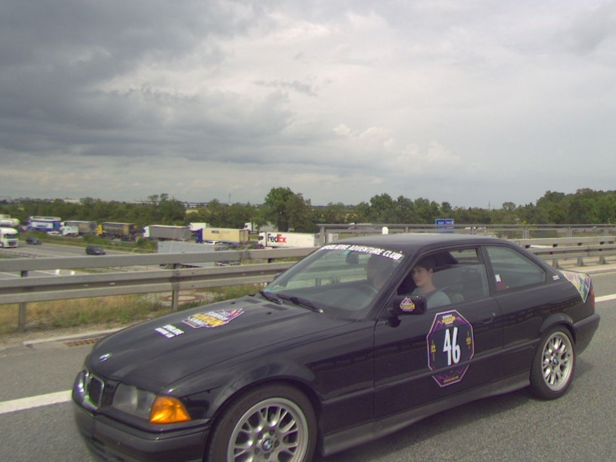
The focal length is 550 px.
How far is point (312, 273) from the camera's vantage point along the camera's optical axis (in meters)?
4.69

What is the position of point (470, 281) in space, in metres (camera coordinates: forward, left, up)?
(5.25, -1.62, -0.48)

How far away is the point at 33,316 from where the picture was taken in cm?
845

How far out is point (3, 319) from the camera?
8.14 meters

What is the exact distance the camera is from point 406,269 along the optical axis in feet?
17.7

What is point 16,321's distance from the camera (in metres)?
7.97

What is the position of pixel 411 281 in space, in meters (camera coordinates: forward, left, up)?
(4.82, -0.94, -0.43)

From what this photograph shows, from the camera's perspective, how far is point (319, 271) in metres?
4.76

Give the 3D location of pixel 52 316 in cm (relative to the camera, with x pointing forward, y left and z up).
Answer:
(822, 350, -114)

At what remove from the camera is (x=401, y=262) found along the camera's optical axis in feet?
16.0

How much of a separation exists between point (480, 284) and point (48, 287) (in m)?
5.55

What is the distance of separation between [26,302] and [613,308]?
8640 millimetres

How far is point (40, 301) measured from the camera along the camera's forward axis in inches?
360

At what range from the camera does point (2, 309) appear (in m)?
8.91
